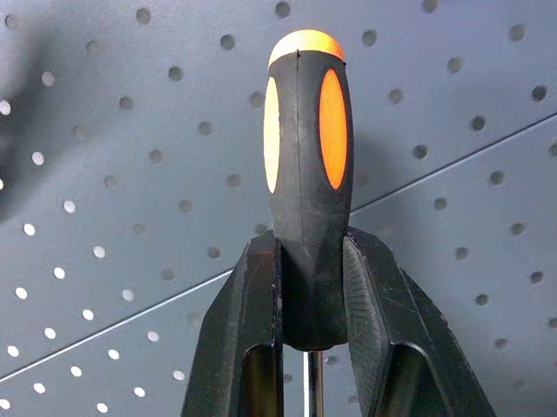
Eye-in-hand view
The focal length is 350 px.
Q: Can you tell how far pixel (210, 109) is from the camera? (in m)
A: Approximately 0.153 m.
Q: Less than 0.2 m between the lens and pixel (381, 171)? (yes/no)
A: Yes.
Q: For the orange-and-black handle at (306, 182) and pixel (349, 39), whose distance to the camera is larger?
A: Pixel (349, 39), it's more distant.
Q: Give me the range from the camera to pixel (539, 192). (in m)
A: 0.152 m from the camera.
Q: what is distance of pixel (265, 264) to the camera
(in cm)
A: It's about 7.7 cm away.
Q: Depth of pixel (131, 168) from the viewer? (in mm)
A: It's 163 mm away.
